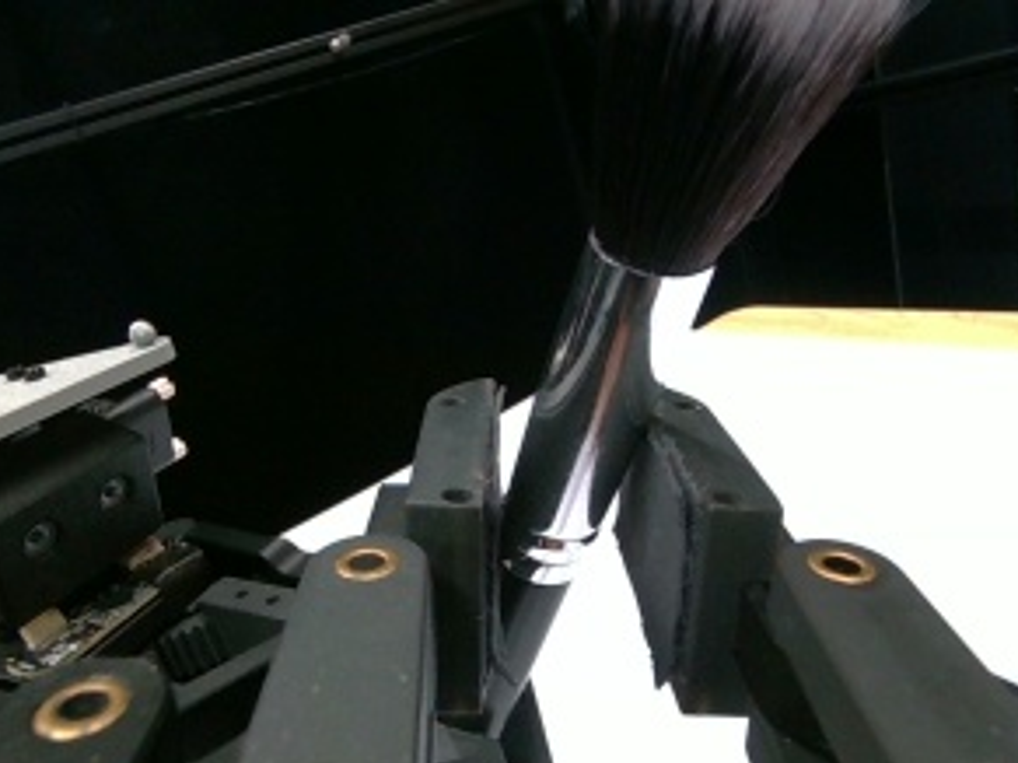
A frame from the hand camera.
> Of the two, the makeup brush and the brush ferrule at <596, 393>, which one is farther back?
brush ferrule
> What's the brush ferrule at <596, 393>'s width, in meters?
0.013
> Length of the straight line joining the brush ferrule at <596, 393> and the makeup brush at <725, 78>, in meters?
0.036
